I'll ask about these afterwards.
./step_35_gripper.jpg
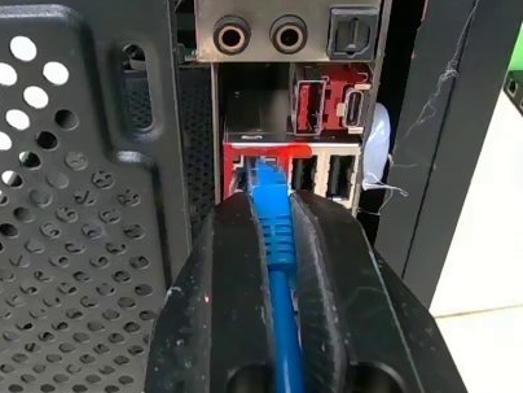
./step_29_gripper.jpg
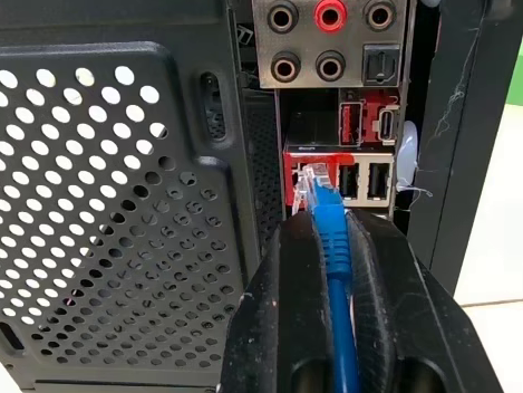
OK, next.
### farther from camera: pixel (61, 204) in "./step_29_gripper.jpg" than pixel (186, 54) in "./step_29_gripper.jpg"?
Yes

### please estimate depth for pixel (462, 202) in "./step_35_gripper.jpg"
Approximately 5.3 inches

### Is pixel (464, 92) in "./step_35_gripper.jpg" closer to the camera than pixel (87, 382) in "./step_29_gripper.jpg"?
Yes

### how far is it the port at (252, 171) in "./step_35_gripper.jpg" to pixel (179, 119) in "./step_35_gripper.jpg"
Approximately 0.8 inches

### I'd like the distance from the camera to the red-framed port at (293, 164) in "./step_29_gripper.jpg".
Approximately 5.2 inches

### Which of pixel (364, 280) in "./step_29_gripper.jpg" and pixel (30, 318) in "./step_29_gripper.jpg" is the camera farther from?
Pixel (30, 318) in "./step_29_gripper.jpg"

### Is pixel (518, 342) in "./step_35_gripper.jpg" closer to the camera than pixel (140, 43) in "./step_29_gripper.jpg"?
No

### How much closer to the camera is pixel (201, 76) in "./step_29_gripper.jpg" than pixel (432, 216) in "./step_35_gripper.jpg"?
0.8 inches

